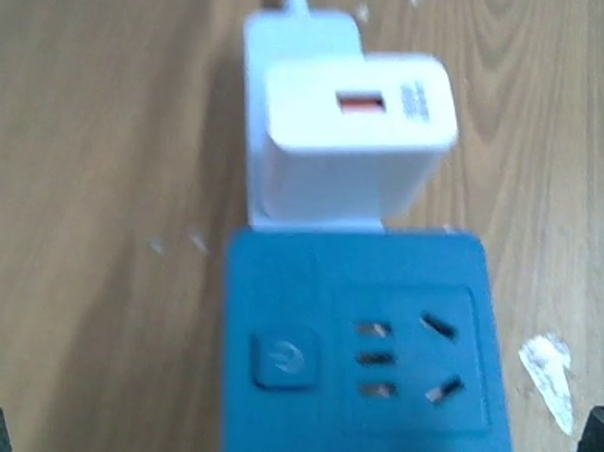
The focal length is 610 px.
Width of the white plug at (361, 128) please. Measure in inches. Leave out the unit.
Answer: 1.9
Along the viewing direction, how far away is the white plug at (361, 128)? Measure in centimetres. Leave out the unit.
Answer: 15.8
